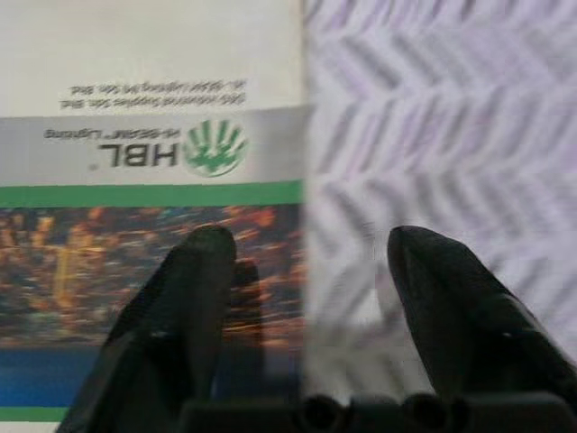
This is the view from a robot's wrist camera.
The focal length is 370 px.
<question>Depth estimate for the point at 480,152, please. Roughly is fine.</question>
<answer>Its depth is about 15 cm.</answer>
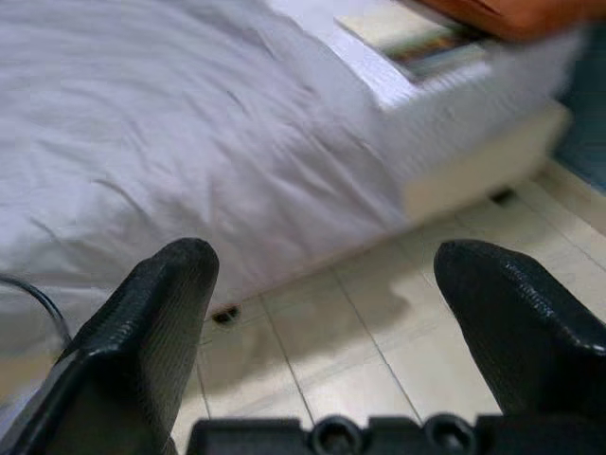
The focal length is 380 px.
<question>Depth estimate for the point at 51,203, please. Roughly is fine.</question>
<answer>Its depth is about 54 cm.</answer>
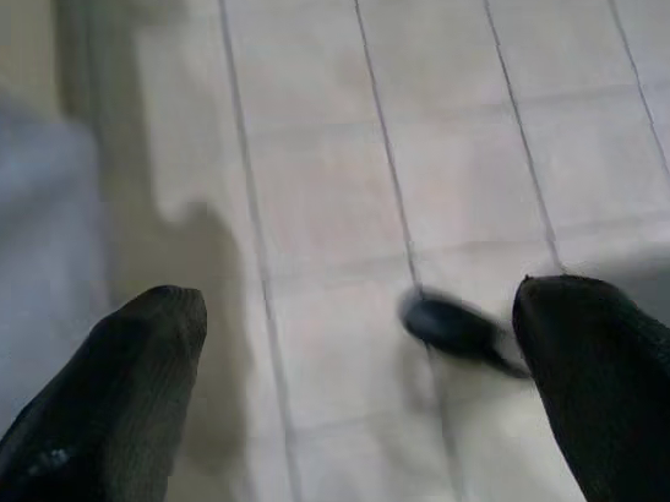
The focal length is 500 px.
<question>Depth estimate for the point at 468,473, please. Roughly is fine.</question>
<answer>Its depth is about 58 cm.</answer>
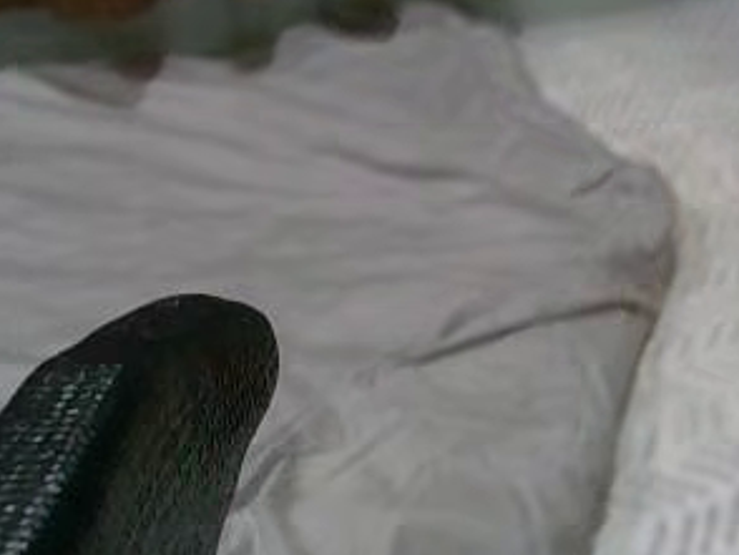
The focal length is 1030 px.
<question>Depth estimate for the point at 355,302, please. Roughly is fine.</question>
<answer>Its depth is about 72 cm.</answer>
